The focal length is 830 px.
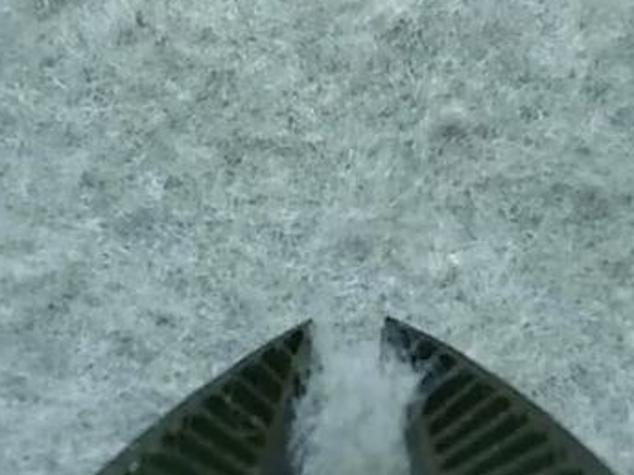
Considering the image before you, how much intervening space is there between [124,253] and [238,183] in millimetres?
22

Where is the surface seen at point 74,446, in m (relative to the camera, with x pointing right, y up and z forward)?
(-0.039, -0.034, 0.138)

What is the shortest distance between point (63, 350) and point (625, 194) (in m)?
0.10

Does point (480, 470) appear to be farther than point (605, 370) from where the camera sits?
No

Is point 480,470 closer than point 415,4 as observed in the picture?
Yes

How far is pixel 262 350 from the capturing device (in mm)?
122

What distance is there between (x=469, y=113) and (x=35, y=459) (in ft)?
0.29

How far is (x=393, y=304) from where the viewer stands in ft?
0.44

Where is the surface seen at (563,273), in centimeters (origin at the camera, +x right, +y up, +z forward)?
(4.0, -0.6, 13.2)

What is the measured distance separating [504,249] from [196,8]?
0.214 ft

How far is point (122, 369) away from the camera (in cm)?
13.8

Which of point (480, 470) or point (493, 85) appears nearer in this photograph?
point (480, 470)

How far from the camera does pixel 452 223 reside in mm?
135

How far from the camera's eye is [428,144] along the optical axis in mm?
136

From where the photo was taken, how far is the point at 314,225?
13.7 cm

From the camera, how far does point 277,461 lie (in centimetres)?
11.0

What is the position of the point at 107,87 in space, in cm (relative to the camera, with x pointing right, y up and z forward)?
(-3.5, 2.5, 14.2)

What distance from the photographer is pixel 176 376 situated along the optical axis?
13.7 centimetres

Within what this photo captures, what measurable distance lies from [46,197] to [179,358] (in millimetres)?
35

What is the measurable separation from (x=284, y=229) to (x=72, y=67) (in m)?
0.04

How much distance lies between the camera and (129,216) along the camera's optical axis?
14.0 centimetres
